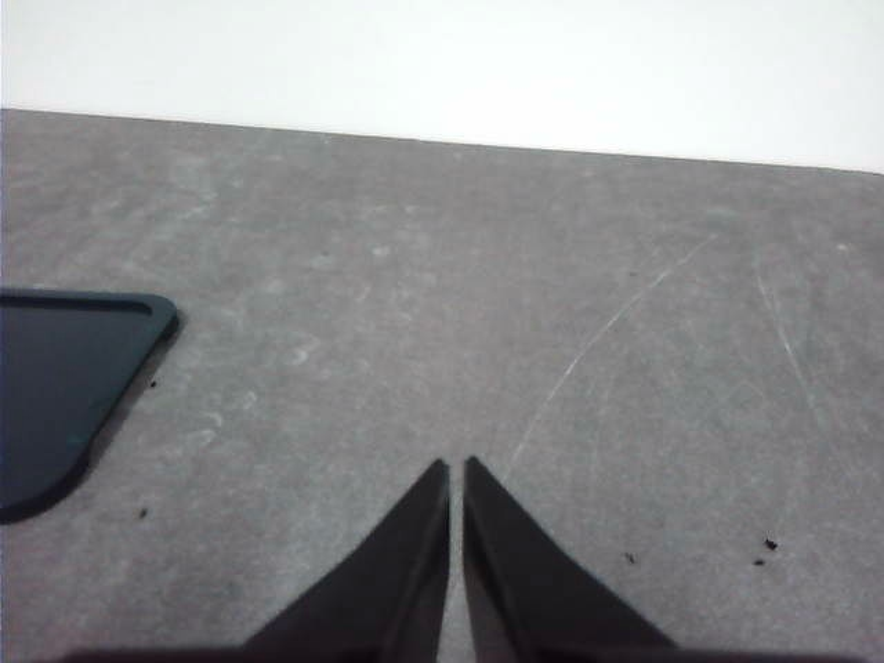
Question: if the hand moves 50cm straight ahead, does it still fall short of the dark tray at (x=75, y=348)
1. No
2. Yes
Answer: 1

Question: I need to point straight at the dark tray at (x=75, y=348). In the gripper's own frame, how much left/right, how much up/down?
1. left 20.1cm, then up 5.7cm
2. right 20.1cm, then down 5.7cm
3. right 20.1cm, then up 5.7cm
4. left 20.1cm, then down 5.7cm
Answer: 4

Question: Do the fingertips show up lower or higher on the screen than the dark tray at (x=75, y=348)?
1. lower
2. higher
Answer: 1

